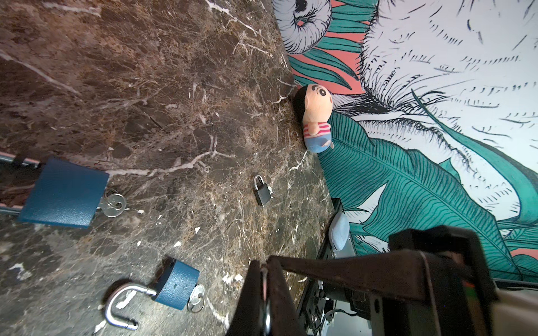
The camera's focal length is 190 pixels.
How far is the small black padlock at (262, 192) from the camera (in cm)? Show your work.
Actual size ≈ 5.1 cm
Edges: (257, 175), (266, 203)
Apparent size = sqrt((266 - 257)^2 + (203 - 175)^2) = 29 px
Distance from the camera = focal length * actual size / apparent size = 190 * 5.1 / 29 = 33.4 cm
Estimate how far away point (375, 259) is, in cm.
9.5
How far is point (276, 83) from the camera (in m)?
0.48
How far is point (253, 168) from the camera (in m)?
0.35
